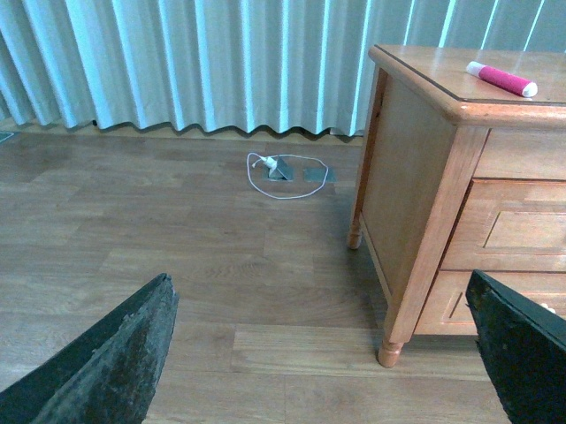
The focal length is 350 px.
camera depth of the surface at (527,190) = 44 centimeters
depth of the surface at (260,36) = 141 centimeters
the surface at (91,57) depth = 144 centimeters
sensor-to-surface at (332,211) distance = 114 centimeters
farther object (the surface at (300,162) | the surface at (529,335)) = The surface at (300,162)
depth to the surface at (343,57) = 146 centimeters
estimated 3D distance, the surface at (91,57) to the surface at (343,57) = 104 centimeters
